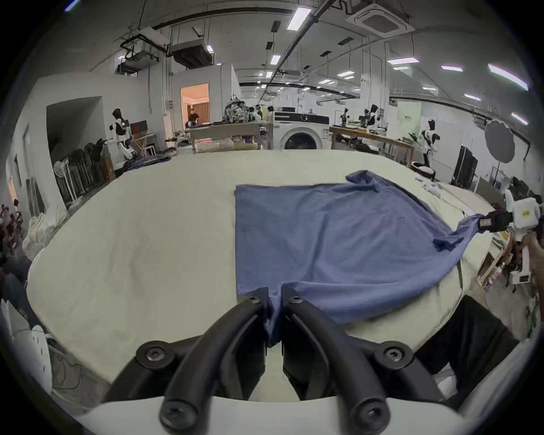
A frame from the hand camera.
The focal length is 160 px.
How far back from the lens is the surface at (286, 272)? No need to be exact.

10 inches.

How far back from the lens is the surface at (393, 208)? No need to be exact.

17 inches.

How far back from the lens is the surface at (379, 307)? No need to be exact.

6 inches.

